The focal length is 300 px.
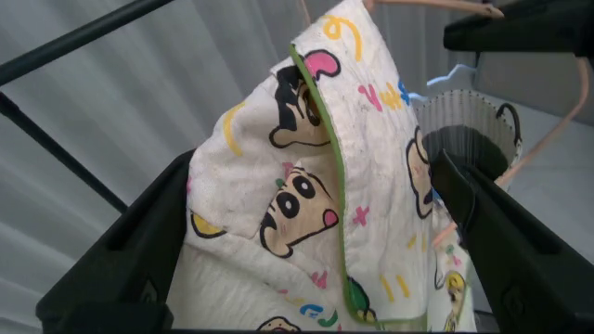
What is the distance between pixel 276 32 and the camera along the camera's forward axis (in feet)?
4.019

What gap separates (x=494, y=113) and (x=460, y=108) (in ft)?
0.609

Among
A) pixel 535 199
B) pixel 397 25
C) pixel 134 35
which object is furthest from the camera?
pixel 397 25

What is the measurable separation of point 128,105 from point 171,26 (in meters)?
0.331

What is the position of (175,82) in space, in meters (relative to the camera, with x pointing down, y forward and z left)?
(-0.338, 1.159, 0.462)

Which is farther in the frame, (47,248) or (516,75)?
(516,75)

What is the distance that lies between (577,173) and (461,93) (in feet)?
2.001

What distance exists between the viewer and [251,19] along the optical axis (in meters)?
1.159

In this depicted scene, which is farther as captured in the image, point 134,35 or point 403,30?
point 403,30

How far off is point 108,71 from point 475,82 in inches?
71.91

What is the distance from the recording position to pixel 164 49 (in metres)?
1.082

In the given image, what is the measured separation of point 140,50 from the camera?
3.432ft

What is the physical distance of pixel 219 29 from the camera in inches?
44.42

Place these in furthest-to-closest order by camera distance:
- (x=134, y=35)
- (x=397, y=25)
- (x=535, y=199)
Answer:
1. (x=397, y=25)
2. (x=535, y=199)
3. (x=134, y=35)

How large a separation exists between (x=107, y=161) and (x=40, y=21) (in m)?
0.514

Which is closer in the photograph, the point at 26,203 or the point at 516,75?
the point at 26,203

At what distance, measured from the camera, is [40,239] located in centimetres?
120.7

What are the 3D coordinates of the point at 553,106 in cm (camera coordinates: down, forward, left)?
(-30.1, 141.6, -122.2)

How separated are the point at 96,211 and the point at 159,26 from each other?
2.697 feet

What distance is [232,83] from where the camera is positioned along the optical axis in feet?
4.161

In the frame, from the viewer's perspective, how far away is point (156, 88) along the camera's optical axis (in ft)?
3.736

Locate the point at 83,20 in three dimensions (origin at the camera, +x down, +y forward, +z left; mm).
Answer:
(-458, 915, 653)

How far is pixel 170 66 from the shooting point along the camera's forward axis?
1.120 metres
